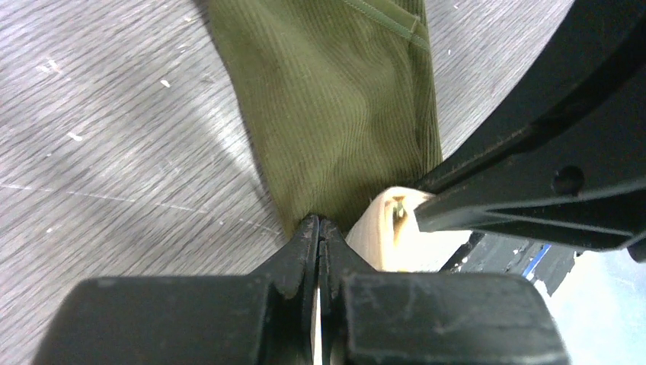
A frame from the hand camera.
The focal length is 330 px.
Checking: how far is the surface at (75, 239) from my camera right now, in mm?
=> Approx. 115 mm.
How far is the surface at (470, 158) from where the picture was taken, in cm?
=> Approx. 11.9 cm.
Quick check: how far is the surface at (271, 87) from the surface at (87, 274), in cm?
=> Approx. 9.6 cm.
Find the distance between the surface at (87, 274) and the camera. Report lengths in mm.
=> Approx. 118 mm.
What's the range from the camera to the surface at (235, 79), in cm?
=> Approx. 12.9 cm.
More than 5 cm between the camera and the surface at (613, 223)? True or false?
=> True.
